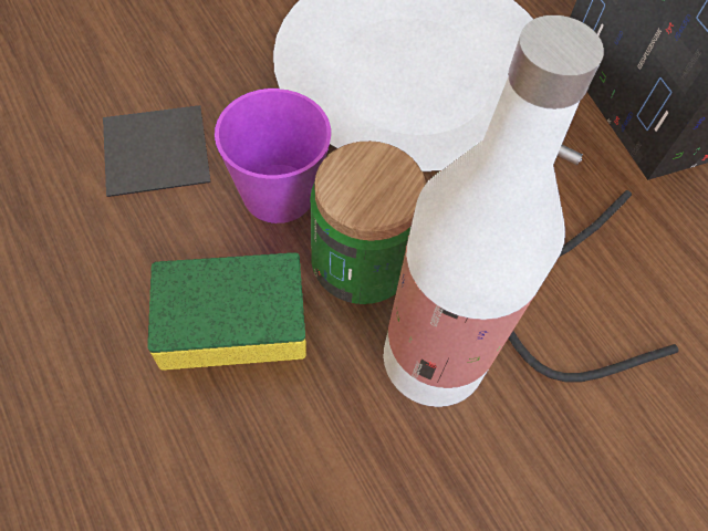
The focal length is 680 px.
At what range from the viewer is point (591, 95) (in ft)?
2.09

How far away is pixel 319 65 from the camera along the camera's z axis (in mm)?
631

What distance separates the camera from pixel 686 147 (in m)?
0.56

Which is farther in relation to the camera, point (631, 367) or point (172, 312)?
point (631, 367)

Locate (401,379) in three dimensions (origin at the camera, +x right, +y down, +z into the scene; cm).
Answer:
(3.3, 8.0, 47.2)

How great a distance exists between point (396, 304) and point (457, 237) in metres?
0.11

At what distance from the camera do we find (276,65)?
607 mm

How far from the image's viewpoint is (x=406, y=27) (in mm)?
668

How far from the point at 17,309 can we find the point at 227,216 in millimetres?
172

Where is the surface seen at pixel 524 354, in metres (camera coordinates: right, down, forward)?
(0.127, 0.066, 0.501)

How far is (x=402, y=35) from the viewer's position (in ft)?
2.17

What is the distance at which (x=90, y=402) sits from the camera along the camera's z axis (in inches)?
18.69

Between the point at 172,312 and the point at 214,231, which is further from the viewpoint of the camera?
the point at 214,231

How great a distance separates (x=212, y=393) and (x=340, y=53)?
1.139ft

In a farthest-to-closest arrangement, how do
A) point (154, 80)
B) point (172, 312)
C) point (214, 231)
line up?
point (154, 80) → point (214, 231) → point (172, 312)

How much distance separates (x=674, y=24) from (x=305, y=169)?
301 millimetres

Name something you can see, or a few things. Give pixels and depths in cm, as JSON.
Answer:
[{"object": "cup", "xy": [273, 148], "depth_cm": 56.4}, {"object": "jar", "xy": [363, 219], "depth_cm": 43.2}, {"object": "tile", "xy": [155, 151], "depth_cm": 58.2}, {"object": "bottle", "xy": [489, 222], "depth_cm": 30.2}]

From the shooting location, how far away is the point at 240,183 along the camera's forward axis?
1.654ft
